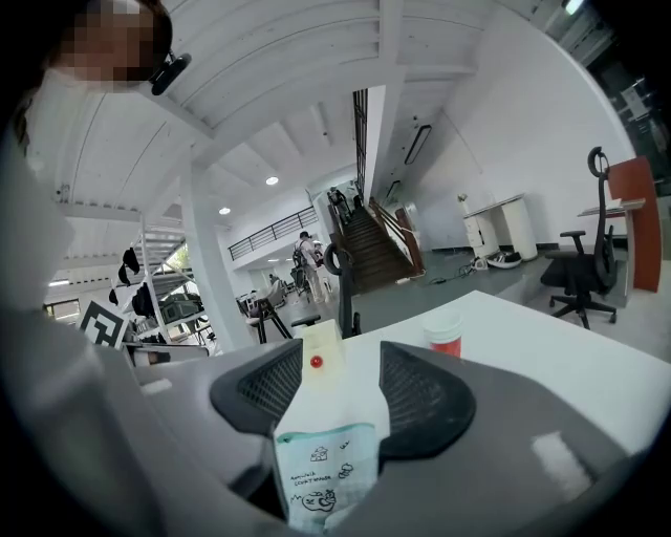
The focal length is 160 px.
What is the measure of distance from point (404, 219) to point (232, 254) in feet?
21.542

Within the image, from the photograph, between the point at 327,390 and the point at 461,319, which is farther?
the point at 327,390

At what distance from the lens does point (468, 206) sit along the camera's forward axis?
202.6 centimetres

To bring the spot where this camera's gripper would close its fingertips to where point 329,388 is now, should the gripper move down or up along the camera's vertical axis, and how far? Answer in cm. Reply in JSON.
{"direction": "down", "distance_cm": 23.1}

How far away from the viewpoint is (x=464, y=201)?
2.004 metres

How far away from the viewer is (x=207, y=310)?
3.942ft

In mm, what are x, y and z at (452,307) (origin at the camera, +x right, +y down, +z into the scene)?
(366, 143, 432)

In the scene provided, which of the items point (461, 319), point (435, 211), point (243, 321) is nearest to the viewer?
point (461, 319)

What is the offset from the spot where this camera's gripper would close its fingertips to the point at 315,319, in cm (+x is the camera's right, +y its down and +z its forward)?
(-17.5, 37.8, 106.0)

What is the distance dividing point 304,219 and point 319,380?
19.077 feet

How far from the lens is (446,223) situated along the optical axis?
10.836ft

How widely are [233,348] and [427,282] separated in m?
2.558

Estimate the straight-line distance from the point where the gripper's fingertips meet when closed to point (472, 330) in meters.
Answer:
0.392

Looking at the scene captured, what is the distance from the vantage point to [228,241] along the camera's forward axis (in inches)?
237.59

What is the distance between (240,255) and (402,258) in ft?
20.086

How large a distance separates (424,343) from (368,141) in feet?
10.973

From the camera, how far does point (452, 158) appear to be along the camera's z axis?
2.204 metres

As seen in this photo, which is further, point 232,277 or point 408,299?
point 232,277

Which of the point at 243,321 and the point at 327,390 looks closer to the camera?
the point at 327,390

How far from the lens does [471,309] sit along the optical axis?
36.9cm

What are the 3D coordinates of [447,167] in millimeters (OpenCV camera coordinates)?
(2137, -1899, 2447)

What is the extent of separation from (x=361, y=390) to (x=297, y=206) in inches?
241.80

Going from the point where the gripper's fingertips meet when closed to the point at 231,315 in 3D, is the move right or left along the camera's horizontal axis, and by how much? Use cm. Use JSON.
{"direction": "left", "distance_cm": 102.1}

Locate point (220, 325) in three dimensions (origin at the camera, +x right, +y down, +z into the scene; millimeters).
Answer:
(-1080, 569, 1188)

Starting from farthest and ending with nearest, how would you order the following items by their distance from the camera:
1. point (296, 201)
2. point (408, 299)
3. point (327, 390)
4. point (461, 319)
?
point (296, 201), point (408, 299), point (327, 390), point (461, 319)

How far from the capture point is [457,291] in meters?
1.497

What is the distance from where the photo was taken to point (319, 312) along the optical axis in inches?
109.84
